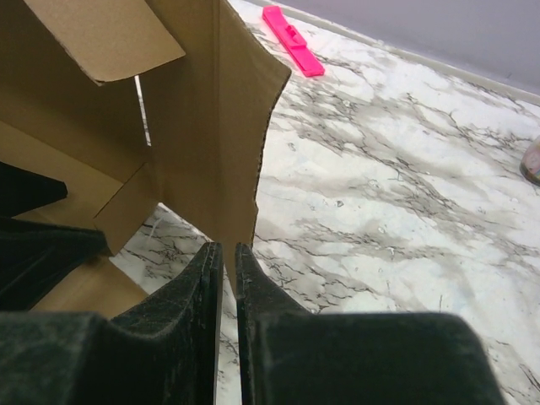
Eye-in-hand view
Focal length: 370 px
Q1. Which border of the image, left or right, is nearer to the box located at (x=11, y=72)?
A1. Left.

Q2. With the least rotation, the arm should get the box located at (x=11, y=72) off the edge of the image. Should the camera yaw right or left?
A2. Right.

